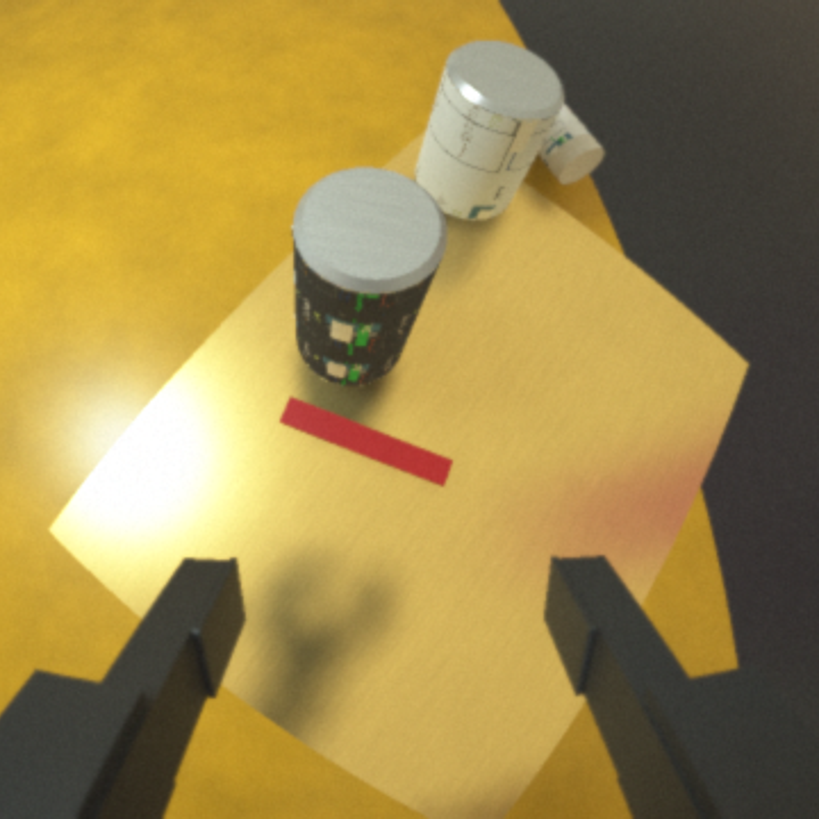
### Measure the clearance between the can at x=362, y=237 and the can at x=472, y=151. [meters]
0.083 m

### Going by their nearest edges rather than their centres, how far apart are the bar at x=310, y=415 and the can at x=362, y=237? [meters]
0.017 m

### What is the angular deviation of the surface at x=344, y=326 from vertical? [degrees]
0°

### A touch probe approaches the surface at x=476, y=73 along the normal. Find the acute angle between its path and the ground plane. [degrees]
89°

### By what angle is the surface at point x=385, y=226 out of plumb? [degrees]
90°

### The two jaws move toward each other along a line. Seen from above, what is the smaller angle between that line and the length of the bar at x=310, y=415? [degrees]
20°

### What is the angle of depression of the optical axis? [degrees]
71°

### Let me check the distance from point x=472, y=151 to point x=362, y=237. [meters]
0.136 m

